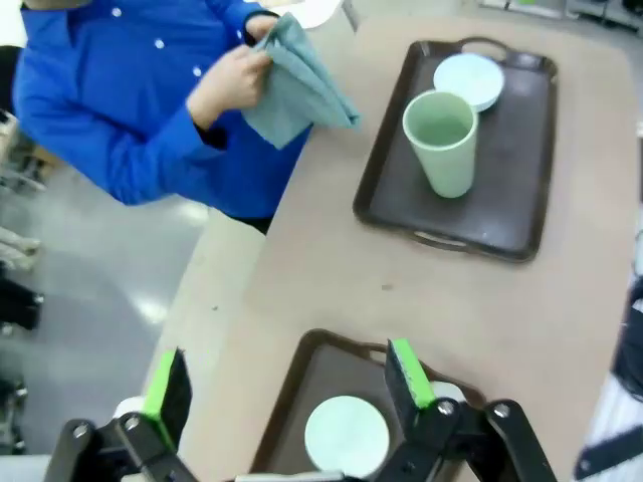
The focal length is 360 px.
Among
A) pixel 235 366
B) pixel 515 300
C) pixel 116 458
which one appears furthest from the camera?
pixel 235 366

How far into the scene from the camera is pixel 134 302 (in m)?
2.087

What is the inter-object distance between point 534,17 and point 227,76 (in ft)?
6.602

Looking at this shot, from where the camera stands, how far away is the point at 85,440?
3.05 inches

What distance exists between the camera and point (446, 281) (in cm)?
49.7

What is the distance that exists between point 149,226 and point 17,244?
1.808 meters

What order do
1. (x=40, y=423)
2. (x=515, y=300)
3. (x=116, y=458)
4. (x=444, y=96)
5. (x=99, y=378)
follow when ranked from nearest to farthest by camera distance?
1. (x=116, y=458)
2. (x=444, y=96)
3. (x=515, y=300)
4. (x=99, y=378)
5. (x=40, y=423)

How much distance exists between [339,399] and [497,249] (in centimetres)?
30.2

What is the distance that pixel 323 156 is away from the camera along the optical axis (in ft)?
2.129

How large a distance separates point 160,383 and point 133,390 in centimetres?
220.2

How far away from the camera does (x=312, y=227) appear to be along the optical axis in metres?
0.612

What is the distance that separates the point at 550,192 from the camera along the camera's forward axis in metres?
0.463

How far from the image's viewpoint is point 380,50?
67.3 cm

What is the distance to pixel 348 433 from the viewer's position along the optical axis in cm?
43.7

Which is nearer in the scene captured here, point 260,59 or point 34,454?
point 260,59

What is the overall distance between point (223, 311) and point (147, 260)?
0.745 metres

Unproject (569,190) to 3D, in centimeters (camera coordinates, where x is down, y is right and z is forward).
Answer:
(-8.8, 38.4, 45.1)

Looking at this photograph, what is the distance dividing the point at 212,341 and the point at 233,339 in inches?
48.66

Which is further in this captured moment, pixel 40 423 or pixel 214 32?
pixel 40 423

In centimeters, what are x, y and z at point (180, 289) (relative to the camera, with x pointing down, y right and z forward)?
(23.0, -75.2, 194.8)

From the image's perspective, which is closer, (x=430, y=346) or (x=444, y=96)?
(x=444, y=96)

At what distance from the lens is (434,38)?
0.627 metres

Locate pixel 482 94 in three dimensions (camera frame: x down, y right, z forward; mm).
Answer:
(-240, 262, 492)
